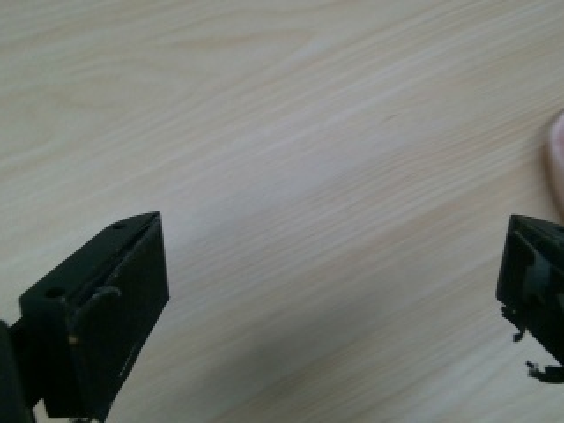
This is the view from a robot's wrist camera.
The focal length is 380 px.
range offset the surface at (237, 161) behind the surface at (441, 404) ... 3.3 centimeters.
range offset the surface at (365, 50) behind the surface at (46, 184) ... 3.0 centimeters.
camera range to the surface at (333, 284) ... 13.9 centimeters.
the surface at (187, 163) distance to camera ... 15.7 centimeters.
